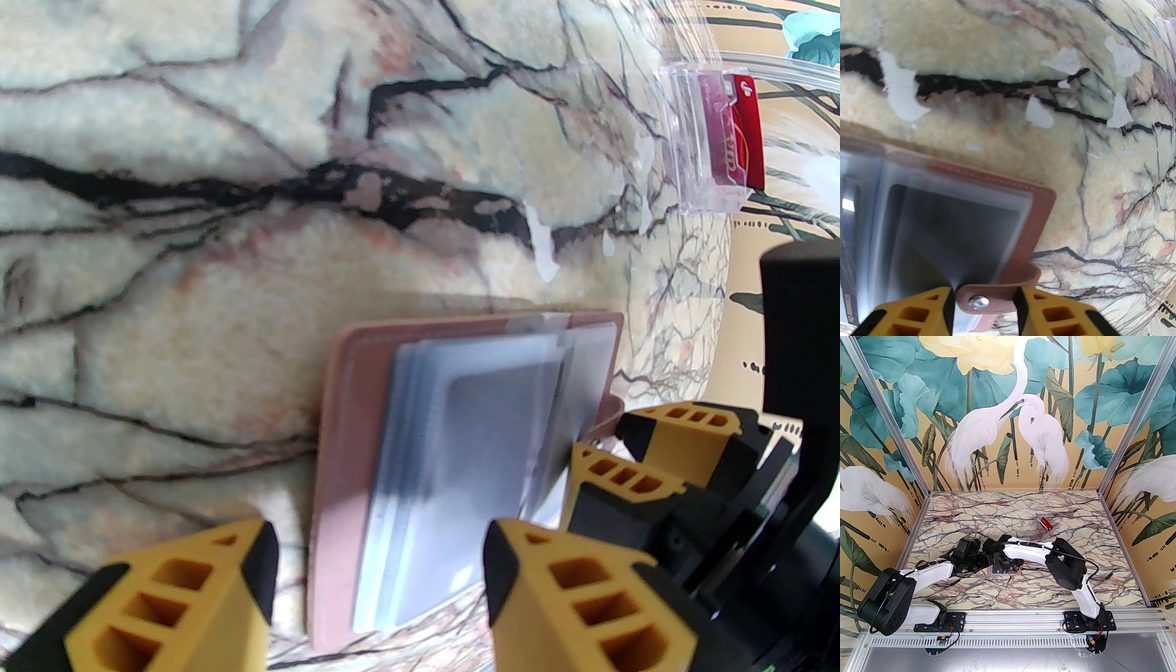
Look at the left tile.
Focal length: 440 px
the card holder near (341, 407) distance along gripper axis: 1.0 cm.
